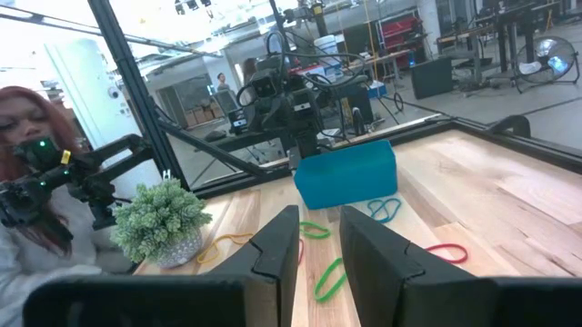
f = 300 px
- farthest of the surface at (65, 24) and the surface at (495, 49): surface at (495, 49)
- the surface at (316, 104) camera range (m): 0.6
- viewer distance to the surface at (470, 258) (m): 0.3
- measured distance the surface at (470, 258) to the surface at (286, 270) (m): 0.3
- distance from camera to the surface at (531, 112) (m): 3.0
